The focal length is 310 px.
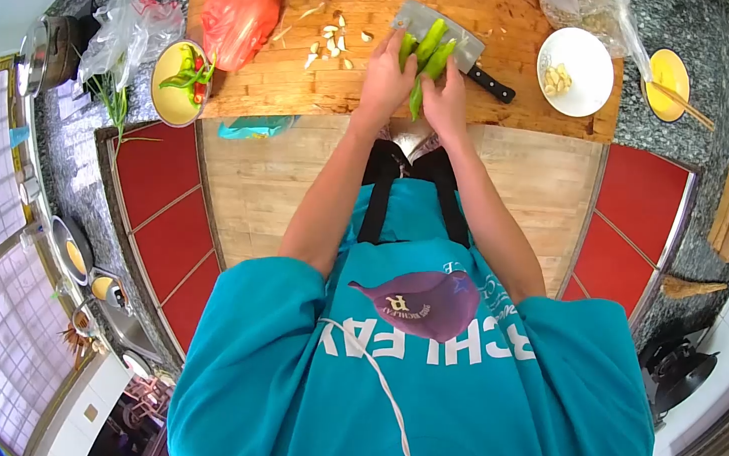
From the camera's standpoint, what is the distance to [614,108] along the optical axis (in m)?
0.459

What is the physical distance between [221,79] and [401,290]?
22.48 inches

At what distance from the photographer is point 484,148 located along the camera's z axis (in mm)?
1271

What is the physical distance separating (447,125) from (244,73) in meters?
0.440

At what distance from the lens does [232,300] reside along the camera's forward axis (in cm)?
30.2

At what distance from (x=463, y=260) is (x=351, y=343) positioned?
0.198 metres

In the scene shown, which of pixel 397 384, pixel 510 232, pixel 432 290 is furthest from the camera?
pixel 510 232

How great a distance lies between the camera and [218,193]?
1.535 meters

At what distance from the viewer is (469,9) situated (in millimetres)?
431

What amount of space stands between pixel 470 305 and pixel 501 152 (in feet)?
3.774

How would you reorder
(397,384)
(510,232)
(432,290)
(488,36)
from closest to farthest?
1. (397,384)
2. (432,290)
3. (510,232)
4. (488,36)

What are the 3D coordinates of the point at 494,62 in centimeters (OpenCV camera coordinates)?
(23.6, -30.7, 47.4)

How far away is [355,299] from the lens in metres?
0.319

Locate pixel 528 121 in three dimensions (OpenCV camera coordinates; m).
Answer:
(0.321, -0.210, 0.519)

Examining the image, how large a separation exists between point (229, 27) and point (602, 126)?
0.772 m

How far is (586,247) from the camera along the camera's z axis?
123.6 cm

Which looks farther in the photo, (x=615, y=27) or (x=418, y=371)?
(x=615, y=27)

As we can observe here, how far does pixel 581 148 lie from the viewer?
44.15 inches

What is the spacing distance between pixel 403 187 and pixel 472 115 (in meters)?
0.196

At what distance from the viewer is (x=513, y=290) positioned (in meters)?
0.358

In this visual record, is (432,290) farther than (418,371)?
Yes

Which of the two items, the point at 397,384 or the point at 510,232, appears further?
the point at 510,232

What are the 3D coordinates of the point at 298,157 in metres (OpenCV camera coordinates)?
(-0.328, -0.338, 1.456)
